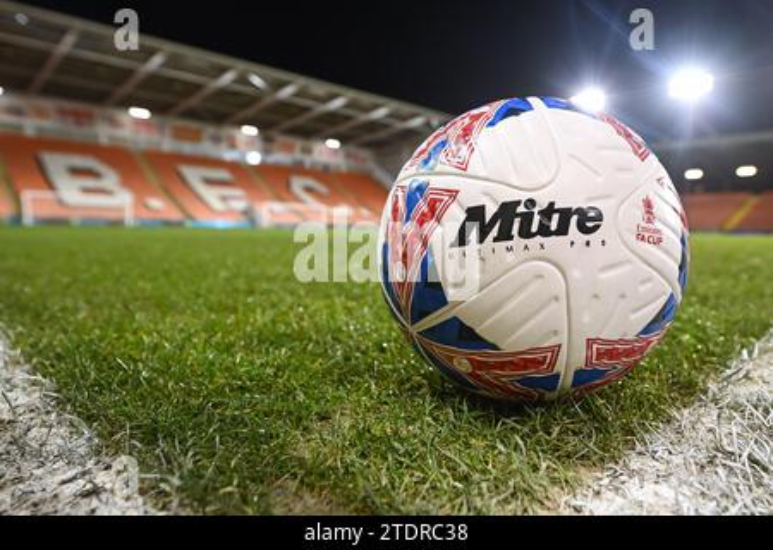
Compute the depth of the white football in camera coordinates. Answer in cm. 49.5
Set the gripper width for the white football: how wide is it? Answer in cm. 22.0
